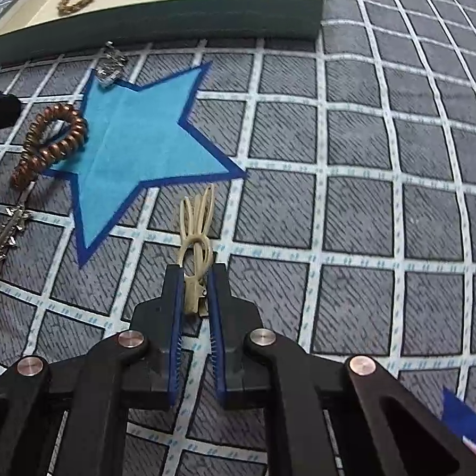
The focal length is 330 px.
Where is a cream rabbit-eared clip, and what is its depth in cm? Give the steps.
Location: (196, 212)
Edge pixels: (179, 249), (211, 250)
Span in the image = sqrt((211 - 179)**2 + (250 - 249)**2) = 32 px
Actual span ~ 1.4 cm
Depth = focal length * actual span / span in the image = 330 * 1.4 / 32 = 14.4 cm
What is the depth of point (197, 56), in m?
0.20
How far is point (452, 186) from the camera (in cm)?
12.8
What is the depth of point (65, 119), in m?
0.18
